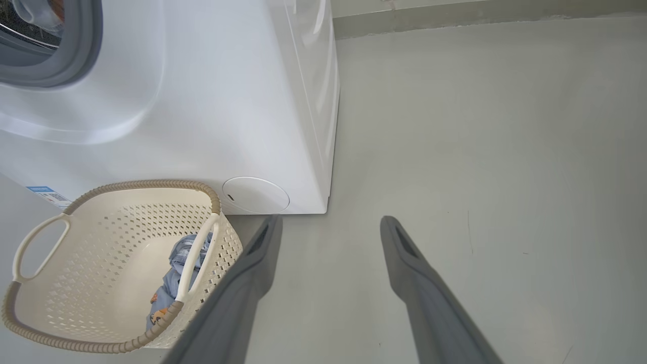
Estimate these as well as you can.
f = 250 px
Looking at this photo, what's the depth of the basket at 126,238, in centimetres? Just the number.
46.1
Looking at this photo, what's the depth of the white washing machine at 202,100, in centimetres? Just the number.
25.8
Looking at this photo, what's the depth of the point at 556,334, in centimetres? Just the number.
28.7
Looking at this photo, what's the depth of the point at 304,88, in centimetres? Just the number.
28.5
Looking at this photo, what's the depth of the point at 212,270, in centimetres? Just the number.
31.1
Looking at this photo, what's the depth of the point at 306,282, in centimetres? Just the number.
38.5
